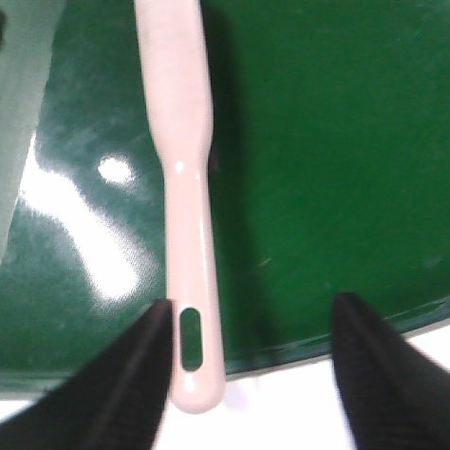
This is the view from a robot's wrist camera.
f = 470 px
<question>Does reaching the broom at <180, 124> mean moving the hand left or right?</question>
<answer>left</answer>
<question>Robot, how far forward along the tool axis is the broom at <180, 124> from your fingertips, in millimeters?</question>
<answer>166</answer>
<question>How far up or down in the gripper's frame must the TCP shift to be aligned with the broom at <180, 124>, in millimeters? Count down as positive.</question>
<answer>-21</answer>
